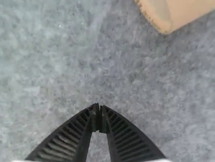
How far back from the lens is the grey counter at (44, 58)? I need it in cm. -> 12.2 cm
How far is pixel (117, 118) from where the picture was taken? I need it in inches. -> 4.4 in
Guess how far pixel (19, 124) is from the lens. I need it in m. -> 0.127 m
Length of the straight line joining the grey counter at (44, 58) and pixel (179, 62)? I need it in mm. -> 100 mm
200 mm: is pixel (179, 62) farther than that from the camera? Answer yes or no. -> No
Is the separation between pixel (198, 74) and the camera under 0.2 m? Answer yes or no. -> Yes
